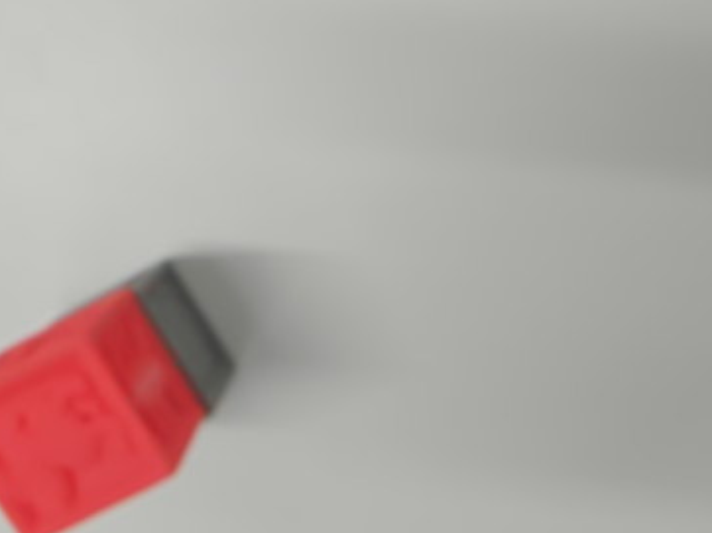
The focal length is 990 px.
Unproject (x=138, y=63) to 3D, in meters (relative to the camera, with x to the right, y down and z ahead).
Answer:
(-0.082, -0.077, 0.389)

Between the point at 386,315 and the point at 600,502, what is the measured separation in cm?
12.2

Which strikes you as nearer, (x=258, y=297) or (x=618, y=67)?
(x=618, y=67)

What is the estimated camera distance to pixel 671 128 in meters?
0.381

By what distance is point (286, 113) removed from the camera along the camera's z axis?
0.389 m

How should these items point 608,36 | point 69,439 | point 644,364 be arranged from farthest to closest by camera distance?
point 644,364
point 608,36
point 69,439

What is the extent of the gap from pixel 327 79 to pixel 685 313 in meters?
0.169

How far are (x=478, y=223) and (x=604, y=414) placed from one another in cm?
9.6

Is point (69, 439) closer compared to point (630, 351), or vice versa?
point (69, 439)

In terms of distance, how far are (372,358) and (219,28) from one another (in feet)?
0.464

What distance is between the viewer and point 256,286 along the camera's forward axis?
403mm

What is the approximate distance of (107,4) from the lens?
385mm

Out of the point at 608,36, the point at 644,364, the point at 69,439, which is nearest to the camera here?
the point at 69,439

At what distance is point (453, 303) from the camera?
1.313 ft

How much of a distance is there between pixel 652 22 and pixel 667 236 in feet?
0.265

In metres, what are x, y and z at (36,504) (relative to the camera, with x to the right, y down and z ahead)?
(-0.101, 0.075, 0.313)

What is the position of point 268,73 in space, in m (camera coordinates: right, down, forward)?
(-0.033, -0.073, 0.386)

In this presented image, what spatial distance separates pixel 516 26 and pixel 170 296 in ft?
0.543

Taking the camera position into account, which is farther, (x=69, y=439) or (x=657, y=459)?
(x=657, y=459)

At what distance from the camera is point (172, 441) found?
0.321 m

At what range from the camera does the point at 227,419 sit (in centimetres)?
41.6

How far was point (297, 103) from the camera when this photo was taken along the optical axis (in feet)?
1.273

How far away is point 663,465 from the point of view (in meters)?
0.408
